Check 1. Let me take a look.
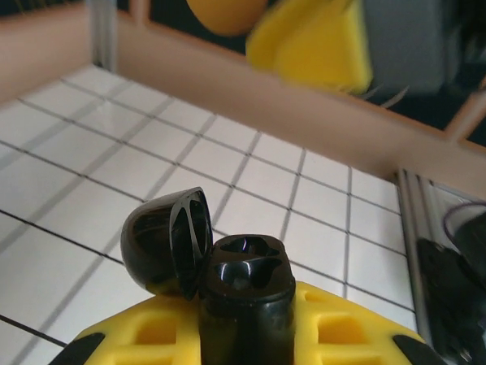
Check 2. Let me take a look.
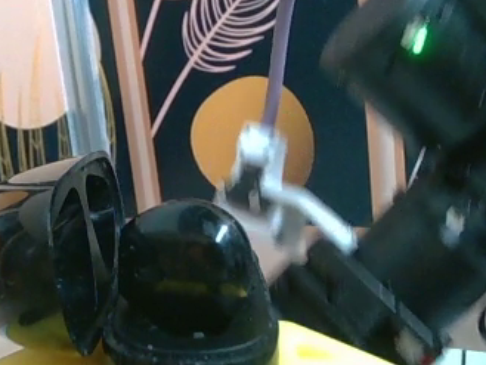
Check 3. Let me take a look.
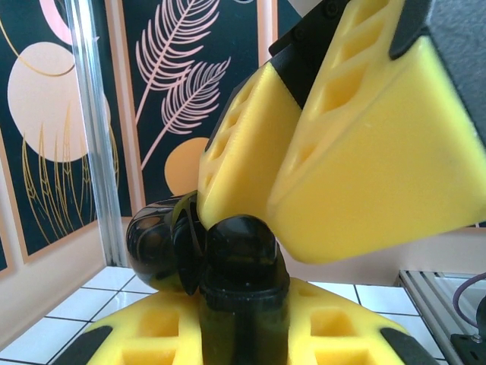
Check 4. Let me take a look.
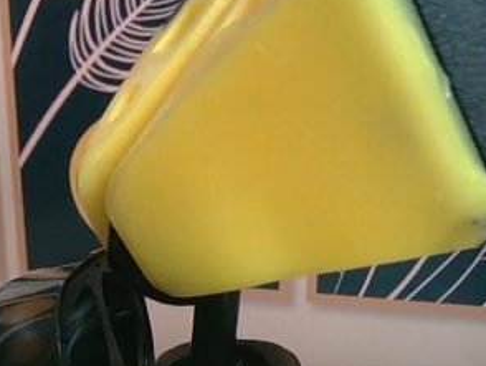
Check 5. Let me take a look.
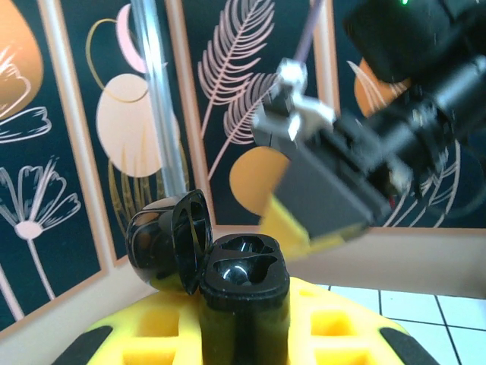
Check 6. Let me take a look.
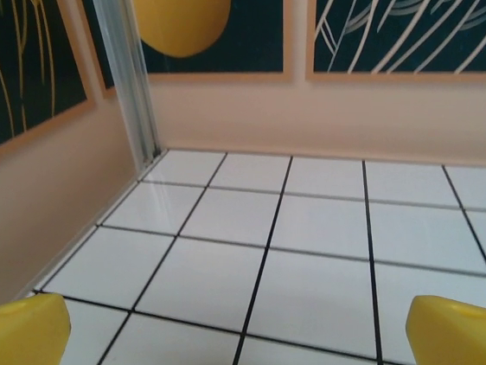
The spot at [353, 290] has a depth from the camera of 11.6 inches.
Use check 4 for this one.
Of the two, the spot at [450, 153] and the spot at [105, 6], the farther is the spot at [105, 6].
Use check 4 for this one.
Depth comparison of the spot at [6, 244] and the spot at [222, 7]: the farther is the spot at [6, 244].
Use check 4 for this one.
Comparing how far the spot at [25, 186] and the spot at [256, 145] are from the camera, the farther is the spot at [25, 186].
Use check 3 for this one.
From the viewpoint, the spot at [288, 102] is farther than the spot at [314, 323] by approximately 1.5 inches.
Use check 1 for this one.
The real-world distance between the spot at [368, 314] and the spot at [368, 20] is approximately 4.1 inches.
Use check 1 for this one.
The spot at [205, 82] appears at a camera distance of 28.4 inches.
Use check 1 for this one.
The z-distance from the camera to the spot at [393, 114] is 25.5 inches.
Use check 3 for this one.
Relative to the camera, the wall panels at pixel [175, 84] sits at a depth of 27.5 inches.
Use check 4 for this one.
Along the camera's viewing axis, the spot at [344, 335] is 28.3 inches out.
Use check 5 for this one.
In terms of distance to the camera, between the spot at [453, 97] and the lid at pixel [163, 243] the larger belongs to the spot at [453, 97].
